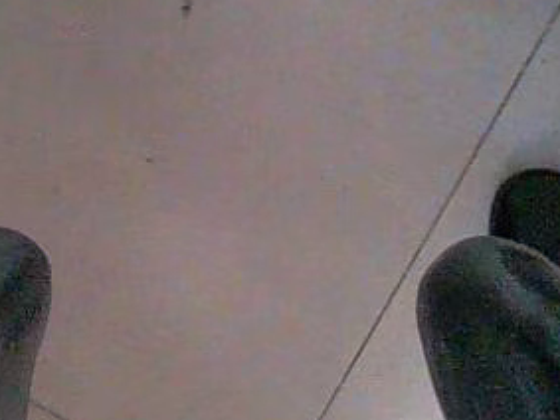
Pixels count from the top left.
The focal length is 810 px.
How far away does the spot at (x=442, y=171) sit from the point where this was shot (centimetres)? 62.3 centimetres
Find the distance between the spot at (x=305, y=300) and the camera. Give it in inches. 25.6 inches
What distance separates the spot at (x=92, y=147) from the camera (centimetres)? 66.9 centimetres
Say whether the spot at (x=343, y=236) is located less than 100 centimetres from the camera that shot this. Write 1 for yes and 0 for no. 1
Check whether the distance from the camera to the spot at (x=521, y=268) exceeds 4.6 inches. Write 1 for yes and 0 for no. 0
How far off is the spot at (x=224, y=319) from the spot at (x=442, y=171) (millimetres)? 208 millimetres
